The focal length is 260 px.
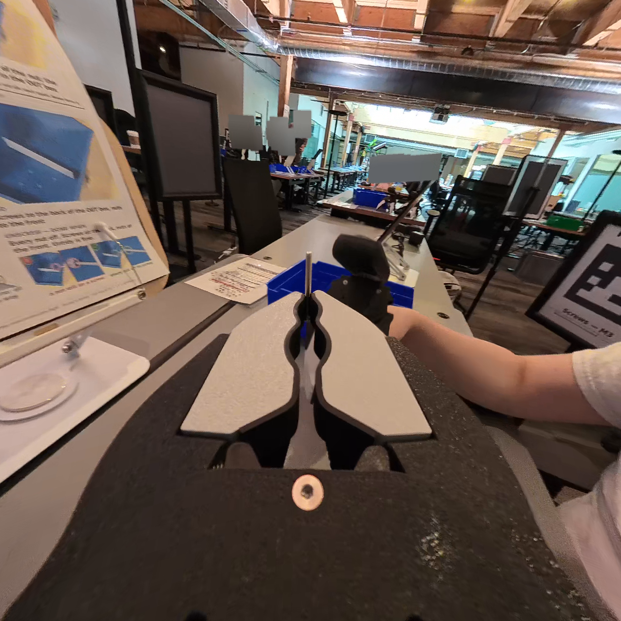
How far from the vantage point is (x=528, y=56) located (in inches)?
161.92

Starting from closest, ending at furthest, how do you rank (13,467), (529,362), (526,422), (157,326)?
1. (13,467)
2. (529,362)
3. (157,326)
4. (526,422)

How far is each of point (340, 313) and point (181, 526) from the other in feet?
0.27

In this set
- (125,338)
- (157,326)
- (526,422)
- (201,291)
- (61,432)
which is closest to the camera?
(61,432)

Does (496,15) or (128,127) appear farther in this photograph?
(496,15)

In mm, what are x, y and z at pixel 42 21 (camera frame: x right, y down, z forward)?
(-284, -307, 277)

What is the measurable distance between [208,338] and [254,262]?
0.43 meters

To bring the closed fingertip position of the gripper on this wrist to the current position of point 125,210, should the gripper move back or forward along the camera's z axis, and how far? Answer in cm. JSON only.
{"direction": "forward", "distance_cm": 19.3}

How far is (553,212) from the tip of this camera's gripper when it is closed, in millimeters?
6319

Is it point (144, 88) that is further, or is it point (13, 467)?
point (144, 88)

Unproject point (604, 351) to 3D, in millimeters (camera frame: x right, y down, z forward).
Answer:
(391, 54, 346)

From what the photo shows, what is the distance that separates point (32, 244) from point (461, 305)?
2.85 m

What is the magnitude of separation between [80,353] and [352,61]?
6420 millimetres

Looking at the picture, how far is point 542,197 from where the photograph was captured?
4.884 feet

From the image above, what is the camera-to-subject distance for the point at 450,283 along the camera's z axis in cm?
174.0

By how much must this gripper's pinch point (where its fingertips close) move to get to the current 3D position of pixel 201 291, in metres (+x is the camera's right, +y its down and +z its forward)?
(-0.270, -0.040, 0.503)

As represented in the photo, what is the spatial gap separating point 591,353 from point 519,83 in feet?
21.33

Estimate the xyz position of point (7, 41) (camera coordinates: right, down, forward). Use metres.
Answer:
(-0.285, -0.254, 0.245)

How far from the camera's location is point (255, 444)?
68 mm

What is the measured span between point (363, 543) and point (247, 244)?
4.387ft

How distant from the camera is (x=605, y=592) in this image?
0.937 feet

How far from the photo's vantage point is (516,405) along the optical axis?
39.3 cm

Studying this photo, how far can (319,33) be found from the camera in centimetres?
462.2

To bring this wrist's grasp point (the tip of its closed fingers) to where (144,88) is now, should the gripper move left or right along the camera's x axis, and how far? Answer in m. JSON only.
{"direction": "left", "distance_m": 0.432}

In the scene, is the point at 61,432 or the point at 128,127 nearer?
the point at 61,432

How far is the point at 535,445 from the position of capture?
537 millimetres

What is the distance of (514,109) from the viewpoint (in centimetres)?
461.9
